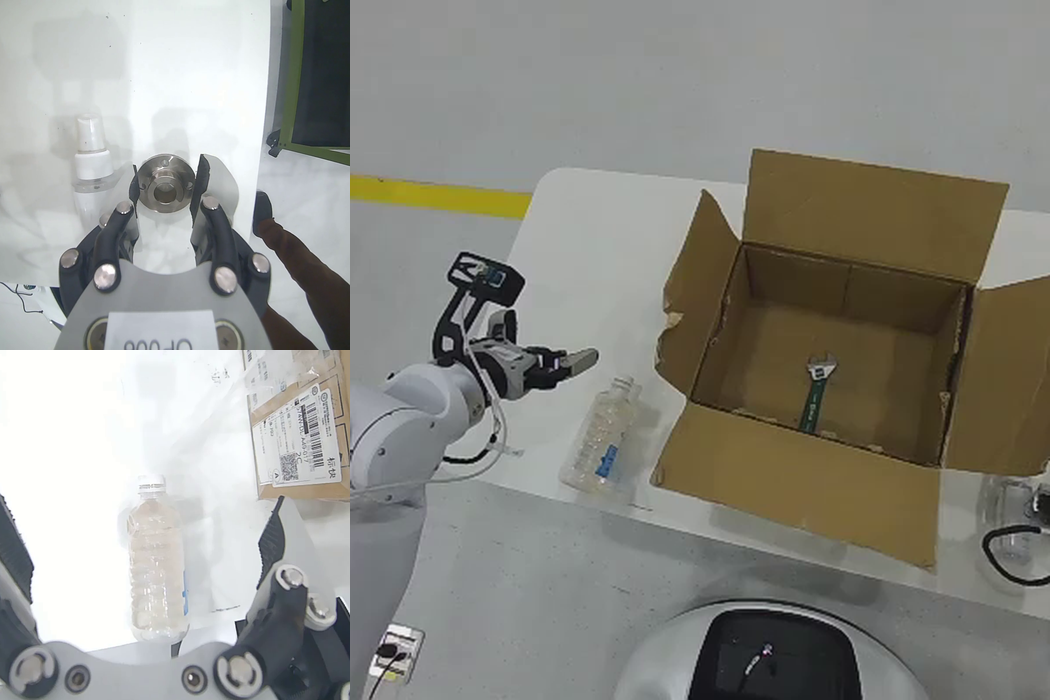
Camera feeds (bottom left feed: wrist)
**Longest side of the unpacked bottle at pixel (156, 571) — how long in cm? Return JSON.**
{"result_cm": 16.8}

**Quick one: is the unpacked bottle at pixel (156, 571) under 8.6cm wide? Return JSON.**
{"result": true}

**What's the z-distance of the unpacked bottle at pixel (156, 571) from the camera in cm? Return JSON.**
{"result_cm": 28.3}

